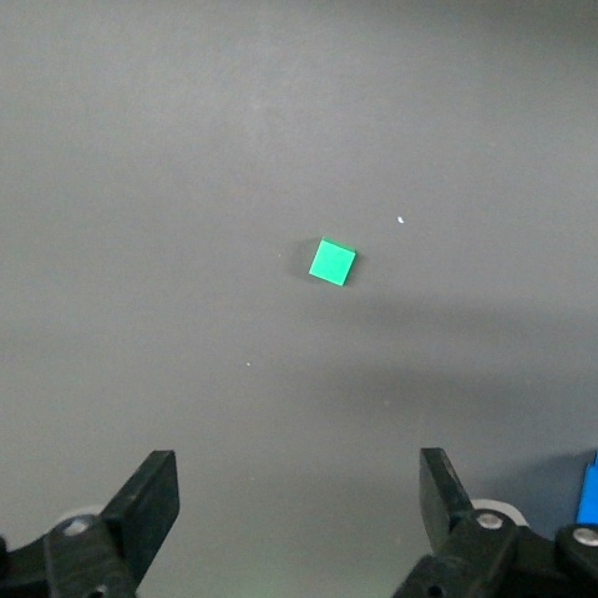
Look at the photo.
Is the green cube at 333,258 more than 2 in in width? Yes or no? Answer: no
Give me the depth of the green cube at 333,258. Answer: roughly 48.3 cm
